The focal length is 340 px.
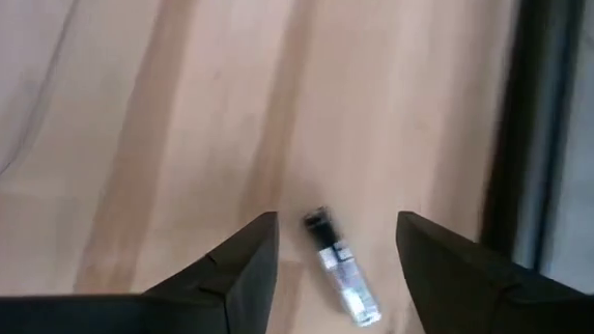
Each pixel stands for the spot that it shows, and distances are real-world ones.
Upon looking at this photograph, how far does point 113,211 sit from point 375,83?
0.11 meters

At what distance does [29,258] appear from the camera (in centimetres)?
10.7

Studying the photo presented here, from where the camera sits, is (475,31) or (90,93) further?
(475,31)

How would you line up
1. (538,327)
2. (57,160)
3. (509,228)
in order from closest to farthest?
1. (538,327)
2. (57,160)
3. (509,228)

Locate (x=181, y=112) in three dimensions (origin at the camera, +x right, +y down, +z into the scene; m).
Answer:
(-0.040, -0.019, 0.120)

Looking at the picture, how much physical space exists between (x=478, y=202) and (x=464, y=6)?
0.287 ft

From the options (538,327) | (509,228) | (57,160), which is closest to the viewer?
(538,327)

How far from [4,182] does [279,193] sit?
8.6 centimetres

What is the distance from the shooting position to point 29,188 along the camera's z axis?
4.28 inches

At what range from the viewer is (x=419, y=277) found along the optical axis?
87mm

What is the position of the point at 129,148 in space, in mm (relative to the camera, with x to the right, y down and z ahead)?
(-56, -6, 115)

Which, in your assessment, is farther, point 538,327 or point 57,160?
point 57,160

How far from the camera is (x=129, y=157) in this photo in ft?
0.38

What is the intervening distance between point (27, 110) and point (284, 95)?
0.08 meters

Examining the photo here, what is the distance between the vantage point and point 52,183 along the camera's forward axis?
11.0 cm

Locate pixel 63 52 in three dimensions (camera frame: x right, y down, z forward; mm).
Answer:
(-77, -38, 114)

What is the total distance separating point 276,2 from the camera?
0.427ft

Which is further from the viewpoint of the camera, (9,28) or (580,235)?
(580,235)

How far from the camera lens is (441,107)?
141 mm

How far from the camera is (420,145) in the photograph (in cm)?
13.7

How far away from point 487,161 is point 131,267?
14.5cm

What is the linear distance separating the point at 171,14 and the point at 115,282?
94 millimetres

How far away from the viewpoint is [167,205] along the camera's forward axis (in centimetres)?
11.6
